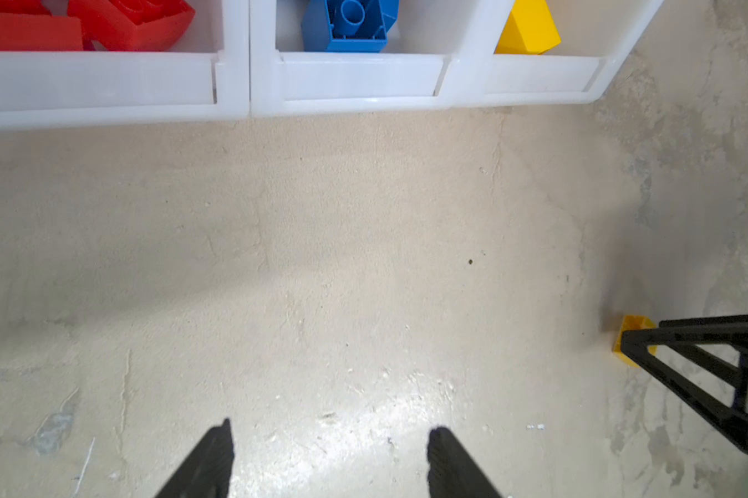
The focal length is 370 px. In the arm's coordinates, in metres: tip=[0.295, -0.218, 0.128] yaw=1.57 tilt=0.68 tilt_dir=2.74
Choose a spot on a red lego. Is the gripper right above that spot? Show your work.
Red lego: at (130, 9)
Going straight down, the gripper lands at: (266, 372)
Offset right in the image ~ -0.069 m
Offset up in the image ~ 0.156 m
Image right, in the arm's axes = (cos(yaw), sin(yaw)) = (cos(1.57), sin(1.57)) = (0.001, 1.000)
Image up, in the arm's axes = (-sin(yaw), cos(yaw)) = (-1.000, 0.001)
Move = offset right * image right + offset up * image up = -0.069 * (0.001, 1.000) + 0.156 * (-1.000, 0.001) = (-0.156, -0.069) m
Goal = tip + move = (0.295, -0.218) + (-0.156, -0.069) = (0.139, -0.287) m
Length of the move = sqrt((-0.156)**2 + (-0.069)**2) = 0.171 m
Lined up (within 0.02 m)? 0.171 >= 0.02, so no
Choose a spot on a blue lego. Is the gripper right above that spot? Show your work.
Blue lego: at (345, 18)
Going straight down, the gripper lands at: (266, 372)
Offset right in the image ~ 0.028 m
Offset up in the image ~ 0.165 m
Image right, in the arm's axes = (cos(yaw), sin(yaw)) = (cos(1.57), sin(1.57)) = (0.001, 1.000)
Image up, in the arm's axes = (-sin(yaw), cos(yaw)) = (-1.000, 0.001)
Move = offset right * image right + offset up * image up = 0.028 * (0.001, 1.000) + 0.165 * (-1.000, 0.001) = (-0.165, 0.028) m
Goal = tip + move = (0.295, -0.218) + (-0.165, 0.028) = (0.130, -0.190) m
Length of the move = sqrt((-0.165)**2 + 0.028**2) = 0.167 m
Lined up (within 0.02 m)? 0.167 >= 0.02, so no
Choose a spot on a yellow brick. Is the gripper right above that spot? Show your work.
Yellow brick: at (529, 34)
Going straight down, the gripper lands at: (266, 372)
Offset right in the image ~ 0.155 m
Offset up in the image ~ 0.190 m
Image right, in the arm's axes = (cos(yaw), sin(yaw)) = (cos(1.57), sin(1.57)) = (0.001, 1.000)
Image up, in the arm's axes = (-sin(yaw), cos(yaw)) = (-1.000, 0.001)
Move = offset right * image right + offset up * image up = 0.155 * (0.001, 1.000) + 0.190 * (-1.000, 0.001) = (-0.190, 0.155) m
Goal = tip + move = (0.295, -0.218) + (-0.190, 0.155) = (0.105, -0.063) m
Length of the move = sqrt((-0.190)**2 + 0.155**2) = 0.245 m
Lined up (within 0.02 m)? 0.245 >= 0.02, so no
